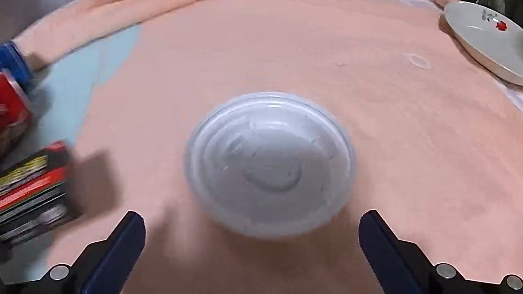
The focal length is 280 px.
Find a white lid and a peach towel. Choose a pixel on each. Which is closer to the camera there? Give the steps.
White lid: at (271, 163), depth: about 16.4 cm
Peach towel: at (296, 44), depth: about 25.4 cm
Comparison: 16.4 < 25.4
Closer to the camera: white lid
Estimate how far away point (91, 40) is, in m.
0.284
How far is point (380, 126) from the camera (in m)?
0.185
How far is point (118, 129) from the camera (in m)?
0.194
